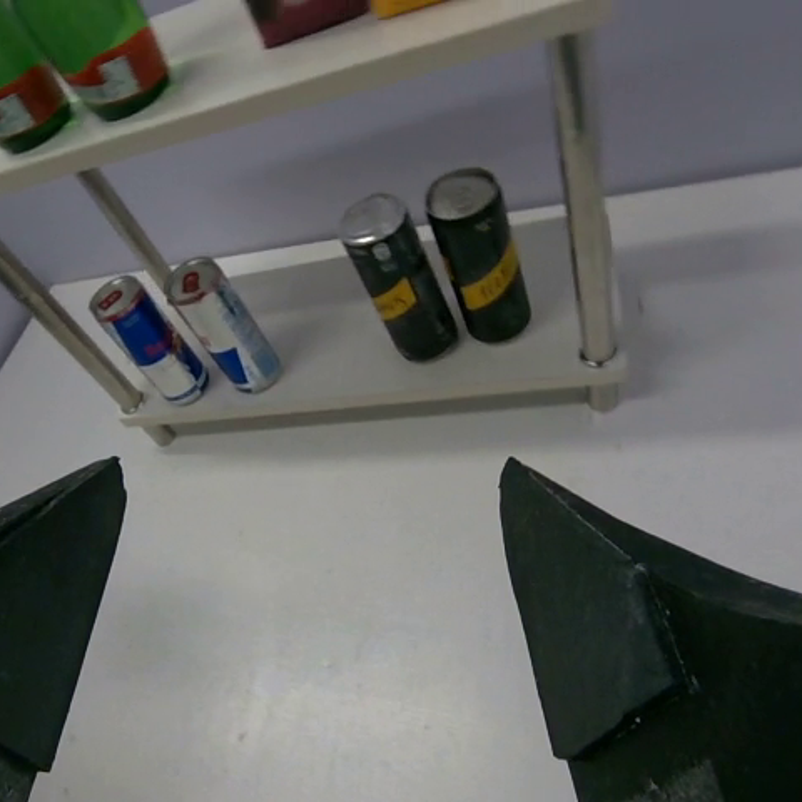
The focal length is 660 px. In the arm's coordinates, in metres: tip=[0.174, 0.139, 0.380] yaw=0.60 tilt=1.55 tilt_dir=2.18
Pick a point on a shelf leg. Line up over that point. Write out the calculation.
Shelf leg: pixel (572, 65)
Spot straight below the gripper: (525, 765)
Offset right in the picture ≈ 0.110 m
Offset up in the picture ≈ 0.270 m
Picture right, in the arm's axes = (cos(yaw), sin(yaw)) = (cos(0.60), sin(0.60)) = (0.825, 0.565)
Picture up, in the arm's axes = (-sin(yaw), cos(yaw)) = (-0.565, 0.825)
Move = offset right × picture right + offset up × picture up = 0.110 × (0.825, 0.565) + 0.270 × (-0.565, 0.825) = (-0.062, 0.285) m
Target = tip + move = (0.174, 0.139) + (-0.062, 0.285) = (0.112, 0.424) m
Length of the move = √((-0.062)² + 0.285²) = 0.292 m
Lined up before moving (within 0.02 m)? 0.292 ≥ 0.02, so no
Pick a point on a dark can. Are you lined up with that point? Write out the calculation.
Dark can: pixel (463, 201)
Spot straight below the gripper: (525, 765)
Offset right in the picture ≈ 0.038 m (measured parallel to the ground, though from here the point appears left of the landing spot)
Offset up in the picture ≈ 0.323 m
Picture right, in the arm's axes = (cos(yaw), sin(yaw)) = (cos(0.60), sin(0.60)) = (0.825, 0.565)
Picture up, in the arm's axes = (-sin(yaw), cos(yaw)) = (-0.565, 0.825)
Move = offset right × picture right + offset up × picture up = 0.038 × (0.825, 0.565) + 0.323 × (-0.565, 0.825) = (-0.151, 0.288) m
Target = tip + move = (0.174, 0.139) + (-0.151, 0.288) = (0.023, 0.427) m
Length of the move = √((-0.151)² + 0.288²) = 0.325 m
Lined up (within 0.02 m)? 0.325 ≥ 0.02, so no
